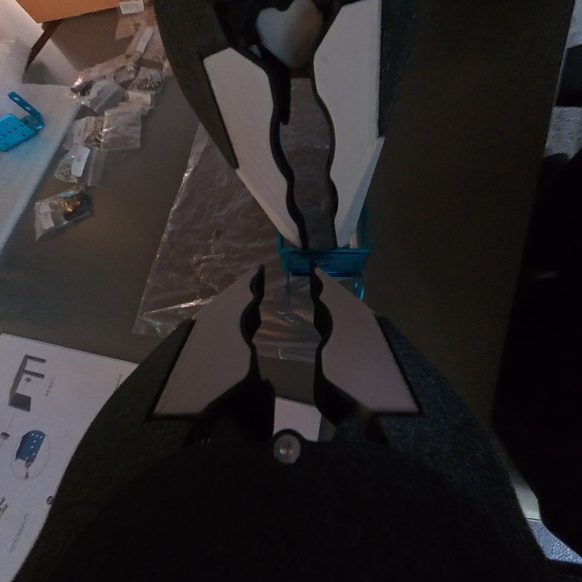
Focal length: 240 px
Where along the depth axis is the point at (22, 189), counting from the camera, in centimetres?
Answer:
Around 25.4 centimetres.
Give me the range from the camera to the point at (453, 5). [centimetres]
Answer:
Around 22.8 centimetres.
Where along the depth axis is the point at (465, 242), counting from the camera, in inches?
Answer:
Around 6.8 inches.
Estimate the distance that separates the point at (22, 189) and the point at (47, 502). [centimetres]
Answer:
Around 28.8 centimetres.
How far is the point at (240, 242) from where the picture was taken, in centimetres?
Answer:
Around 20.4 centimetres.
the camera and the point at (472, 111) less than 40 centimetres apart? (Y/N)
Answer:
Y.
